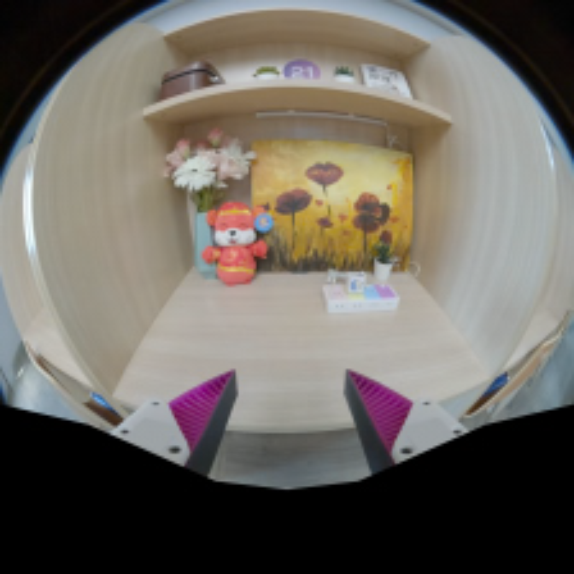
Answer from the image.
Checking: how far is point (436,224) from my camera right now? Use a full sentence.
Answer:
Seen from the camera, point (436,224) lies at a depth of 493 mm.
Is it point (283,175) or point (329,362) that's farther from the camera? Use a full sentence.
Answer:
Of point (283,175) and point (329,362), the more distant from the viewpoint is point (283,175).
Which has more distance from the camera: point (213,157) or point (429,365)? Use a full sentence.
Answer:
Checking point (429,365) against point (213,157), the farther from the camera turns out to be point (213,157).
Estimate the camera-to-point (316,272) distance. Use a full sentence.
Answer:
Relative to the camera, point (316,272) sits at a depth of 641 mm.
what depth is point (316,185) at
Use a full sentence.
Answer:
Point (316,185) sits 548 mm from the camera.
